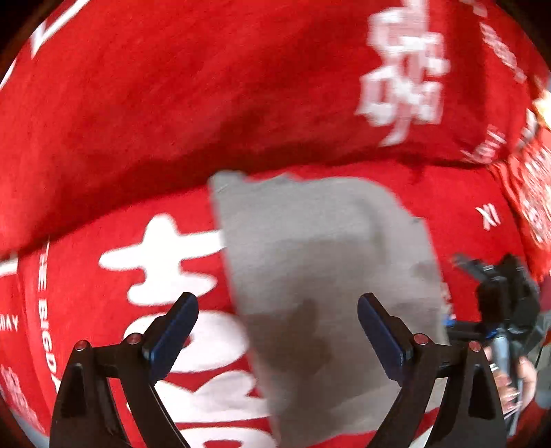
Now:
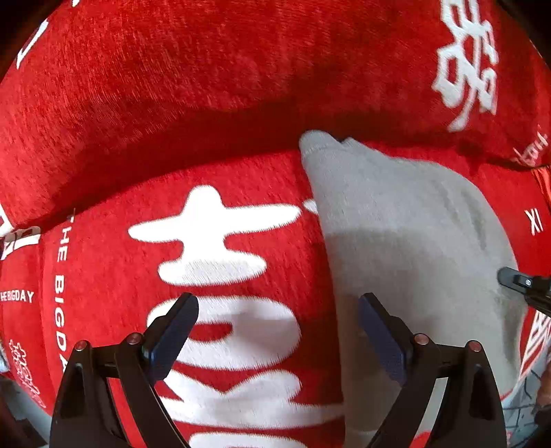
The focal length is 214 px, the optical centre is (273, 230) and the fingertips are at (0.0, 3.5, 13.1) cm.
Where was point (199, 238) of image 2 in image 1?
[160, 263]
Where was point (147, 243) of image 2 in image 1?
[116, 270]
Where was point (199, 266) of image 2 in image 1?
[161, 288]
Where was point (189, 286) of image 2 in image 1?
[155, 306]
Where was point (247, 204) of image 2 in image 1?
[197, 231]
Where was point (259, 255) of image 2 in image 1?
[210, 275]
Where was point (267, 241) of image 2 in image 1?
[215, 263]
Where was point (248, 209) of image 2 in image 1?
[198, 235]
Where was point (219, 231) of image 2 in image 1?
[175, 256]
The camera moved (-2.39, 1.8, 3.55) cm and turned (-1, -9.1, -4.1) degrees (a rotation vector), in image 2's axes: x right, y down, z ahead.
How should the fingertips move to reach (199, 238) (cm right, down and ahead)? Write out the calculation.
In image 1: (160, 263)
Lens distortion: too large to triangulate
Depth by eye: about 19.7 cm
Right of the camera: about -7.0 cm
Down from the camera: about 0.8 cm
Offset = (right, down, depth) - fingertips = (-7.0, 0.8, 19.7) - (0.0, 3.5, 13.1) = (-7.0, -2.7, 6.6) cm
If I closed now, would that point be between the fingertips? no
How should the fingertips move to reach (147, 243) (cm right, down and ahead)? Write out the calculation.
In image 1: (116, 270)
Lens distortion: too large to triangulate
Depth by eye: about 20.5 cm
Right of the camera: about -13.8 cm
Down from the camera: about 1.5 cm
Offset = (right, down, depth) - fingertips = (-13.8, 1.5, 20.5) - (0.0, 3.5, 13.1) = (-13.8, -2.0, 7.4) cm
If I closed now, would that point be between the fingertips? no
